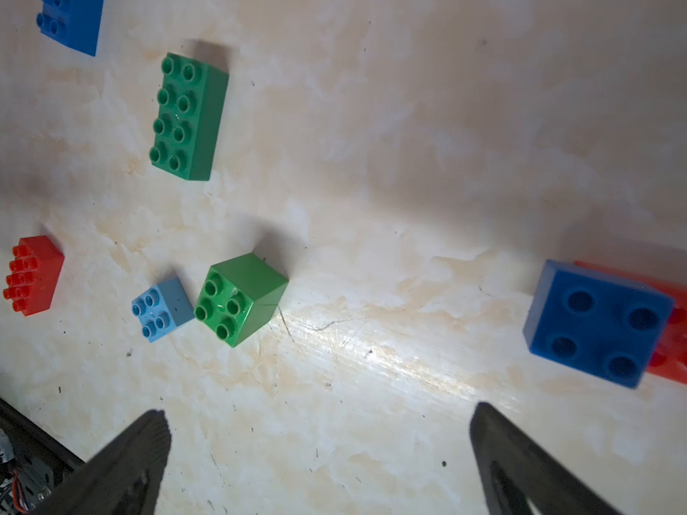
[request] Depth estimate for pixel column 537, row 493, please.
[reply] 7.4 cm
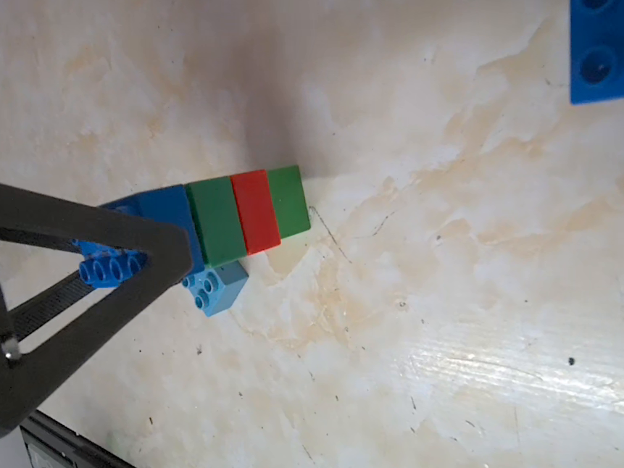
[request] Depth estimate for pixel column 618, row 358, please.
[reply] 17.3 cm
